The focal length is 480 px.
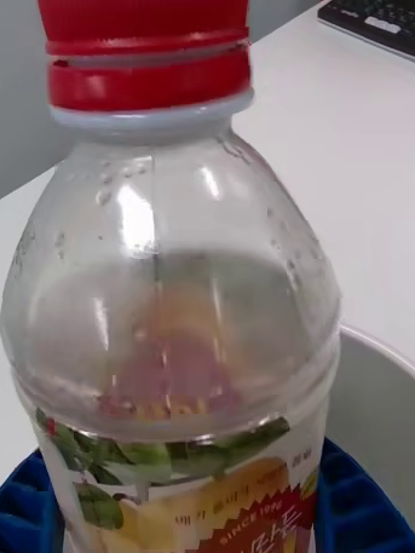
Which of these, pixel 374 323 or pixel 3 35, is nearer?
pixel 374 323

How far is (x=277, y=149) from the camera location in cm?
66.1

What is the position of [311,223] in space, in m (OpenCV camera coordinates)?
(0.124, -0.063, 0.582)

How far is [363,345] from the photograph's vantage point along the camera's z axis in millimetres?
252

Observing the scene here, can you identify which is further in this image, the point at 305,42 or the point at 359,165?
the point at 305,42

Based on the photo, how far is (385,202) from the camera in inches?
22.73

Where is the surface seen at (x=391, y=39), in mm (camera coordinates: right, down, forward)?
(269, -348, 724)

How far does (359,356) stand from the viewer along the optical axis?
0.261 metres

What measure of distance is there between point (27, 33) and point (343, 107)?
70.7cm

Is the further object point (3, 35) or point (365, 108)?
point (3, 35)

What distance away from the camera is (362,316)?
0.504m

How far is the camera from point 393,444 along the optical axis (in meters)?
0.281

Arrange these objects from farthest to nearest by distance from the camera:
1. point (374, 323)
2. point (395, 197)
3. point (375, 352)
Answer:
point (395, 197), point (374, 323), point (375, 352)

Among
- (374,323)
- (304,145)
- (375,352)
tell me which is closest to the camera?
(375,352)

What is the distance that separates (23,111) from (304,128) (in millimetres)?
710

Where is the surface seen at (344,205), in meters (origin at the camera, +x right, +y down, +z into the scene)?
(0.165, -0.086, 0.587)

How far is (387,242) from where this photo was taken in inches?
21.50

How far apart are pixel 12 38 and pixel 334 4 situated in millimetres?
640

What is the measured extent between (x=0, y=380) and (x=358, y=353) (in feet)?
1.445

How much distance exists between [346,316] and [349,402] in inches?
8.73

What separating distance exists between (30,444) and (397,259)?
0.446 metres

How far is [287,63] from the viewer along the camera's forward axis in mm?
762

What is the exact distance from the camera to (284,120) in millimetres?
690
